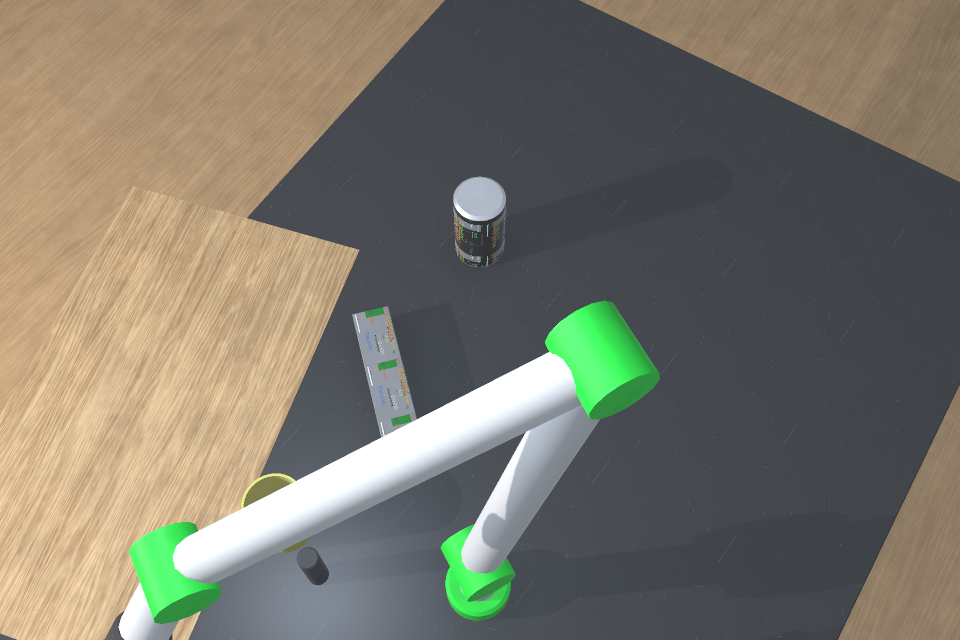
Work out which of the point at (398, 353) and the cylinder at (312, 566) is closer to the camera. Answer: The closer one is the cylinder at (312, 566).
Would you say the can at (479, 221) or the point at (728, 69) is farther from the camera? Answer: The more distant is the point at (728, 69).
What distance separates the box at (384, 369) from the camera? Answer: About 4.0 feet.
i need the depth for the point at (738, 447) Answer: 4.0 feet or so.
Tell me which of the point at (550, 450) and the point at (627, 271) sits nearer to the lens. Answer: The point at (550, 450) is closest.
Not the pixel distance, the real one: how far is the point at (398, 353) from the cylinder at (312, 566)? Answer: Straight line: 0.9 feet.
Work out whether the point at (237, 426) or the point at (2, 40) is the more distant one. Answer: That would be the point at (2, 40).
